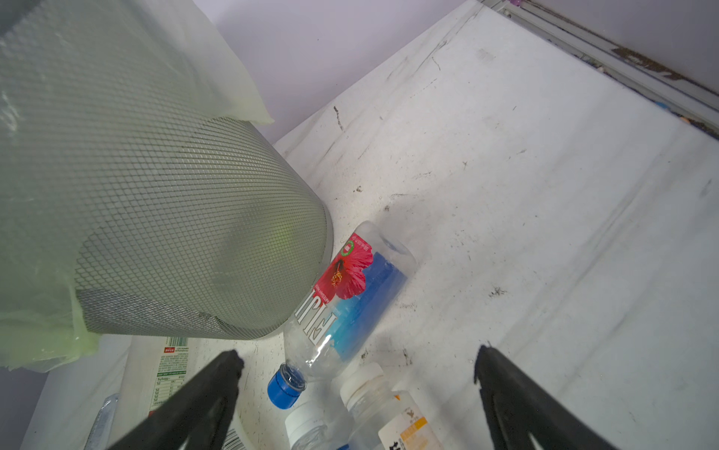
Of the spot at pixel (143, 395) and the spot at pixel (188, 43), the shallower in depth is the spot at pixel (188, 43).
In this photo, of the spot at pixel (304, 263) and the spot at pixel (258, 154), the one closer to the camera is the spot at pixel (258, 154).
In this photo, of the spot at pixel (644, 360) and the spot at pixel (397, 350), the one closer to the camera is the spot at pixel (644, 360).
